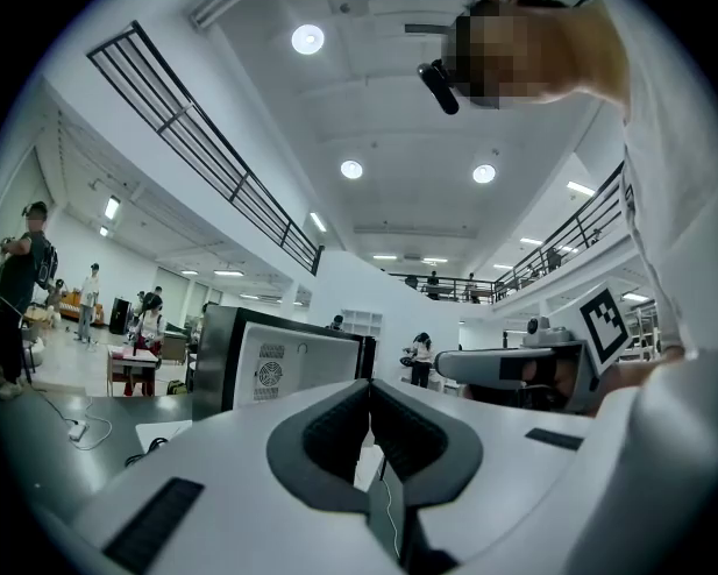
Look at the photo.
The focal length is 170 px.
Prompt: I'd like the distance from the camera to the fridge located at (279, 363).
Response: ~0.55 meters

Prompt: Could you figure out which of point (510, 314) and point (379, 243) is farther away?
Response: point (379, 243)

Prompt: depth from camera for point (262, 397)
Response: ~0.48 meters

Prompt: Check whether point (452, 228) lies at a greater depth than point (299, 174). Yes or no?
Response: yes

Prompt: Give the depth of point (279, 284) relative to the camera.
Response: ~4.30 meters

Prompt: Work out how far point (311, 276) is from the camera's viewpoint.
Response: ~4.64 meters

Prompt: Let me check the distance from point (262, 397) to the fridge located at (279, 363).
Response: ~0.13 meters

